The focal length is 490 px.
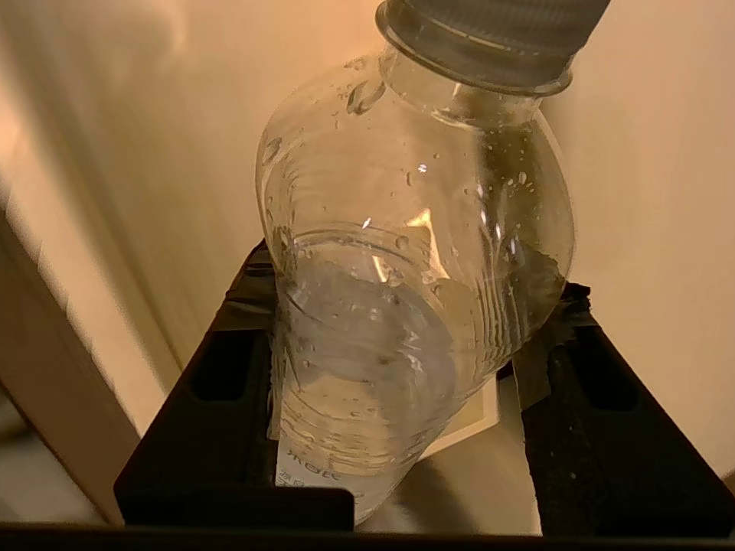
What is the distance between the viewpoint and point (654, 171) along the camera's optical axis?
247mm

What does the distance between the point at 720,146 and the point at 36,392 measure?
71.5 centimetres

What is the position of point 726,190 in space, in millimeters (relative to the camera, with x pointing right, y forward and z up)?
(193, 270, 46)

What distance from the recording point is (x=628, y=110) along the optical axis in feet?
0.738

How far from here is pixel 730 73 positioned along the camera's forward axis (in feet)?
0.768

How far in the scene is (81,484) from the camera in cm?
66.8

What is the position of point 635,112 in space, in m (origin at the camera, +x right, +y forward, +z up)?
(0.121, 0.226, 0.074)

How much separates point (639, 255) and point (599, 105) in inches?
3.80

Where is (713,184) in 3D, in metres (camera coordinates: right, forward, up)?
(0.182, 0.265, 0.048)

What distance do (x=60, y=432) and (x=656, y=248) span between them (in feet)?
2.292

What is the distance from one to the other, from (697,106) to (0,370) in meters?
0.707

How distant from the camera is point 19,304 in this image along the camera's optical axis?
0.551 m

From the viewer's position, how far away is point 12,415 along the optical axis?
0.594 m

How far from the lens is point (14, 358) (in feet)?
1.869

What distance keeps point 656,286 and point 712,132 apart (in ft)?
0.296

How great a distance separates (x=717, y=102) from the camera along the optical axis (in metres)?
0.240

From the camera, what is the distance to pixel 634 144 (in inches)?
9.23
